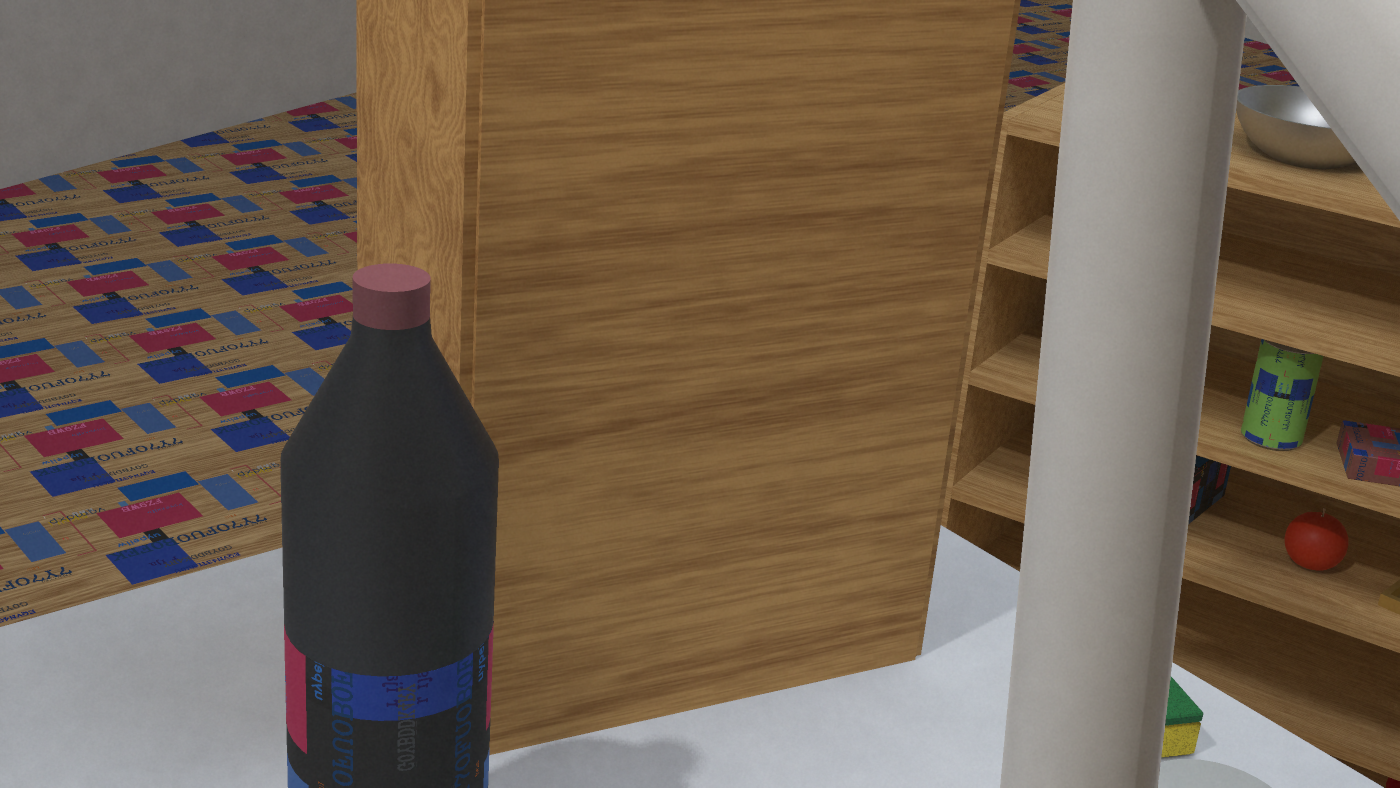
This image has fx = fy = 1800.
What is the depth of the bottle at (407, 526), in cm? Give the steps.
Real size: about 8.5 cm
Opposite edges: (282, 526), (496, 526)
Size in pixels = 496 - 282 = 214 px
Depth = focal length * real size / size in pixels = 1800 * 8.5 / 214 = 71.5 cm
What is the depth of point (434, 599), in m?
0.721
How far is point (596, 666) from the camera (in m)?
0.948
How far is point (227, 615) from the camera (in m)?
1.041
